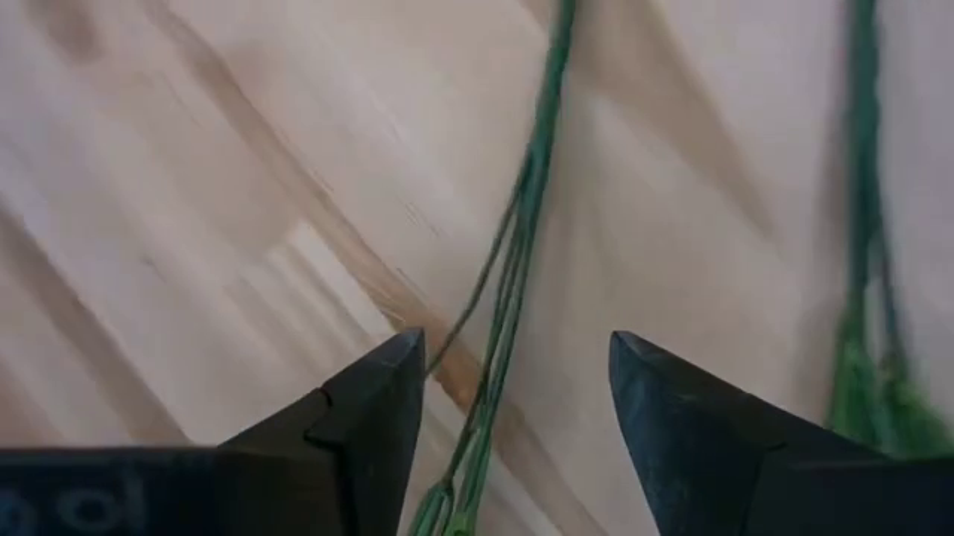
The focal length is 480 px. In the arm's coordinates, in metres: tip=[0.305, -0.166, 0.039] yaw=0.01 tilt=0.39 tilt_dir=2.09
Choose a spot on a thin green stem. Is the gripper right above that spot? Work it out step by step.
Thin green stem: at (513, 255)
Spot straight below the gripper: (538, 333)
Error right in the picture ≈ -0.007 m
Error up in the picture ≈ 0.024 m
Picture right, in the arm's axes = (cos(yaw), sin(yaw)) = (cos(0.01), sin(0.01)) = (1.000, 0.010)
Picture up, in the arm's axes = (-sin(yaw), cos(yaw)) = (-0.010, 1.000)
Move = error right × picture right + error up × picture up = -0.007 × (1.000, 0.010) + 0.024 × (-0.010, 1.000) = (-0.007, 0.024) m
Target = tip + move = (0.305, -0.166) + (-0.007, 0.024) = (0.298, -0.142) m
Length of the move = √((-0.007)² + 0.024²) = 0.025 m
Lined up (within 0.02 m)? 0.025 ≥ 0.02, so no
